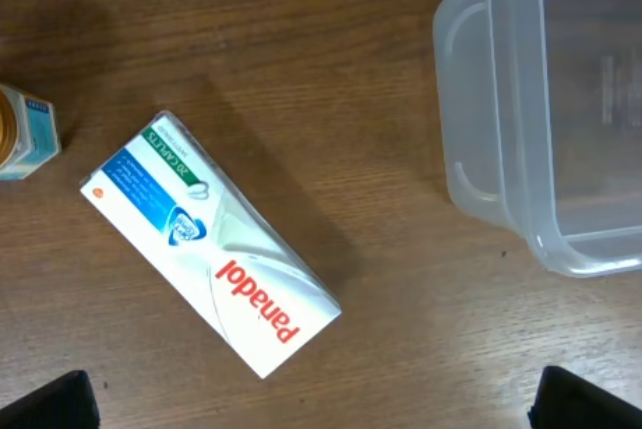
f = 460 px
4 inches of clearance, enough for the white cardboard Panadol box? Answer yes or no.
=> Yes.
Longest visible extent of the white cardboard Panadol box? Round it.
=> Approx. 5 inches.
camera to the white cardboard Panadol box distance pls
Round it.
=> Approx. 8 inches.
